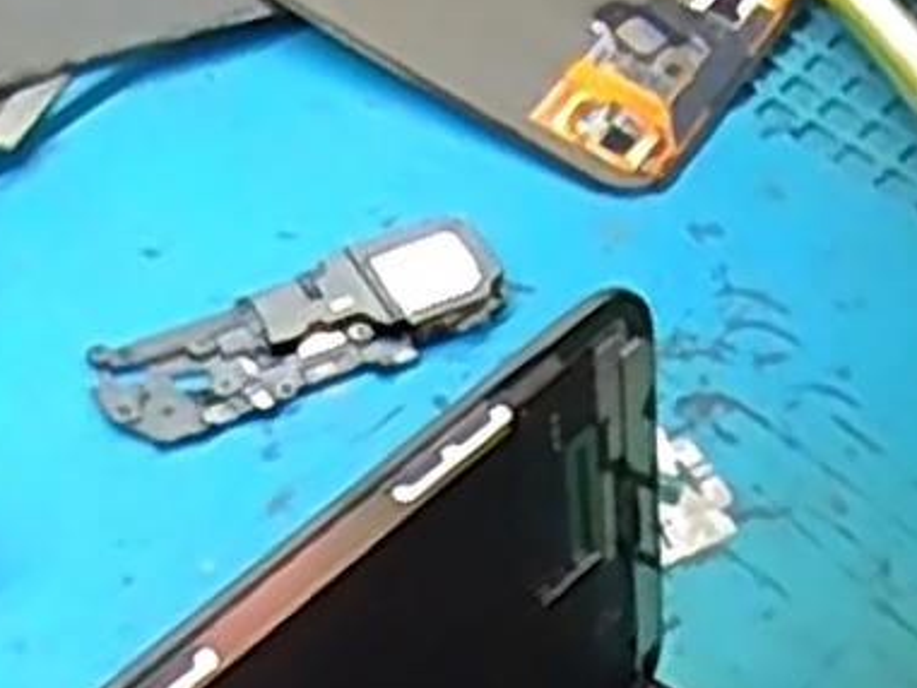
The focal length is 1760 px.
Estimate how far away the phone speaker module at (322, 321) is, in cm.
26.6
